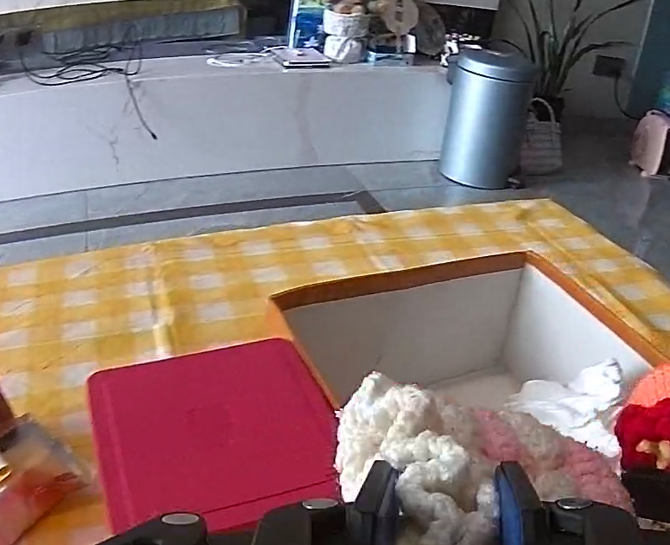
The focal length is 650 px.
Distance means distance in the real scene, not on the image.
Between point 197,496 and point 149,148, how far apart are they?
5.342 ft

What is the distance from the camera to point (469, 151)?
1.92 metres

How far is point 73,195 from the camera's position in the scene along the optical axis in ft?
5.63

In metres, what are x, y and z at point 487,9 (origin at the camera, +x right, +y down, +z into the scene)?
(0.509, -0.954, 2.145)

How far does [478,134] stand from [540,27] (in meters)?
0.68

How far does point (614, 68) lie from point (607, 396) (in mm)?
2497

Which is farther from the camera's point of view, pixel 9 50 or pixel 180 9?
pixel 180 9

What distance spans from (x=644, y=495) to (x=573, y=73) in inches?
100.47

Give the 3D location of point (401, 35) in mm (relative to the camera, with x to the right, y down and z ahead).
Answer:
(192, -766, 1993)

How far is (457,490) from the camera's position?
132 mm

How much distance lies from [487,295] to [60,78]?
1567 mm

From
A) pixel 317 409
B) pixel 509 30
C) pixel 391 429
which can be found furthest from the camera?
pixel 509 30

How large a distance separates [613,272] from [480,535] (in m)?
0.65

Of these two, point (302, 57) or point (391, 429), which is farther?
point (302, 57)

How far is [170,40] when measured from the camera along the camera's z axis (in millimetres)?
1898

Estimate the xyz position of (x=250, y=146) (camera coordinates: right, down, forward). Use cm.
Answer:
(-25.4, -36.7, 186.7)

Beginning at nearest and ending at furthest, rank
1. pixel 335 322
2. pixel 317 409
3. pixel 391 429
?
pixel 391 429 → pixel 317 409 → pixel 335 322

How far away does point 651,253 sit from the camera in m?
1.69

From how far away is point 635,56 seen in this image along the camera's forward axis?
2448 millimetres

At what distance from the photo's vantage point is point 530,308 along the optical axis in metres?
0.49

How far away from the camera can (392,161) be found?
2061 millimetres

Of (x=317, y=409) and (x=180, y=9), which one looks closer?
(x=317, y=409)

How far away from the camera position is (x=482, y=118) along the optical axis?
185.5 centimetres
